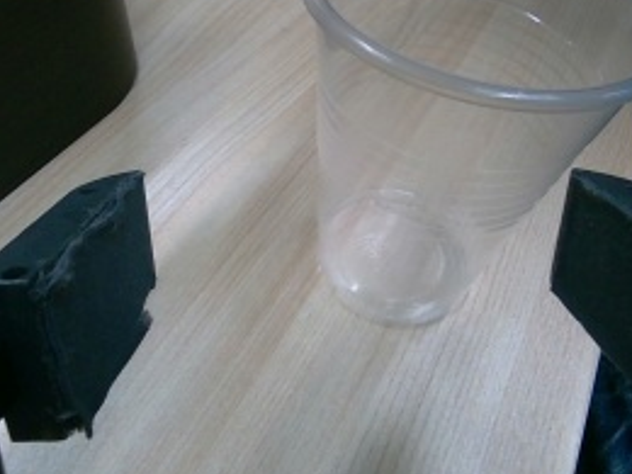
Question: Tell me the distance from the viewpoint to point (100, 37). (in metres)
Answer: 0.176

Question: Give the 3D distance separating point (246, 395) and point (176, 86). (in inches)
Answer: 5.1

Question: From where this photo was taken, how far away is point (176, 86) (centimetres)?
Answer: 21.2

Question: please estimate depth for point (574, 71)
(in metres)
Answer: 0.126

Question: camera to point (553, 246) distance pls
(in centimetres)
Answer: 18.0

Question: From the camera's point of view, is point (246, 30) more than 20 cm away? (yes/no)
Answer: Yes

